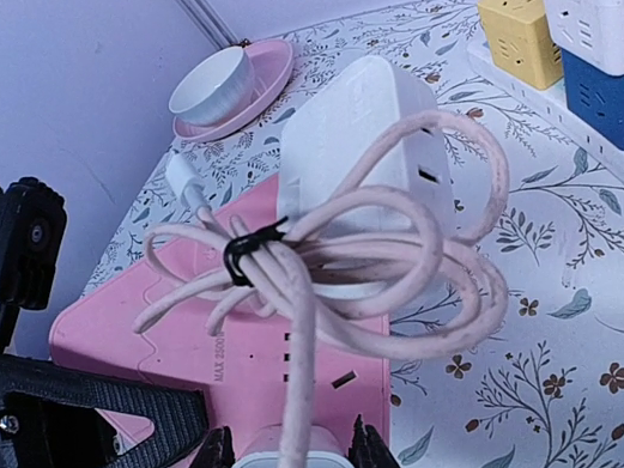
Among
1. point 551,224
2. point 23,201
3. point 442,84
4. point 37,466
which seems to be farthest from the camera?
point 442,84

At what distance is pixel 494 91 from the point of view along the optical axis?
0.319 meters

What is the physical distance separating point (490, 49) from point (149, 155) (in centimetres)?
52.6

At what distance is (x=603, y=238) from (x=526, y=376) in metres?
0.098

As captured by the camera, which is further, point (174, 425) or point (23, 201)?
point (23, 201)

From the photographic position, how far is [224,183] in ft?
1.444

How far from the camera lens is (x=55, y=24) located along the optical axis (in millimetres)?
454

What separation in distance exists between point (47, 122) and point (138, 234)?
0.217 m

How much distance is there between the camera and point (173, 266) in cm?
12.6

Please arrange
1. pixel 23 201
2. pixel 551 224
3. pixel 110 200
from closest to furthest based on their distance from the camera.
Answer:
pixel 23 201, pixel 551 224, pixel 110 200

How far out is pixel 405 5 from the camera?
47.5 centimetres

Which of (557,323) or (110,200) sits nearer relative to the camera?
(557,323)

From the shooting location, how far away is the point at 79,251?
53.0 cm

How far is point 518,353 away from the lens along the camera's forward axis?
0.671 ft

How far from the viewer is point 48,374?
0.335ft

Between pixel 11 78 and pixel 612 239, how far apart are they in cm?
66.0

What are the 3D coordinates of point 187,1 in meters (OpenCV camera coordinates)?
(-0.215, -0.413, 0.619)

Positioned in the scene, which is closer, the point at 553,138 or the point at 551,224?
the point at 551,224

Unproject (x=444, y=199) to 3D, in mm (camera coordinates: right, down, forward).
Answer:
(33, -9, 98)

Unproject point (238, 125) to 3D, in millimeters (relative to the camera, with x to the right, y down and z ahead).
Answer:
(-86, -129, 468)

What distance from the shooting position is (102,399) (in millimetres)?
105

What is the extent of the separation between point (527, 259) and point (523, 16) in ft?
0.523

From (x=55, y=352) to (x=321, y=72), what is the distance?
1.440 feet
